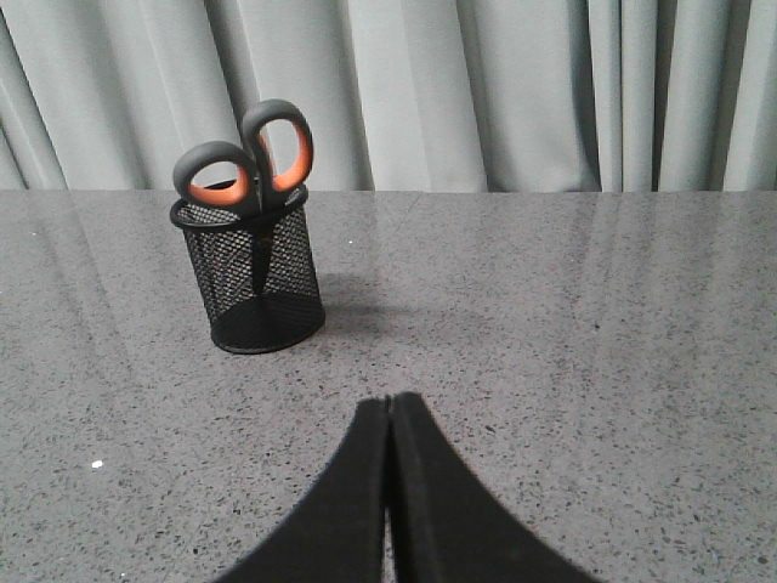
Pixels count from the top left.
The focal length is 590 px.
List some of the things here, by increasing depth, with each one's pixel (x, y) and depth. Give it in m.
- black and orange scissors: [255, 191]; 0.343 m
- black mesh pen holder: [255, 276]; 0.382 m
- white curtain: [426, 95]; 0.613 m

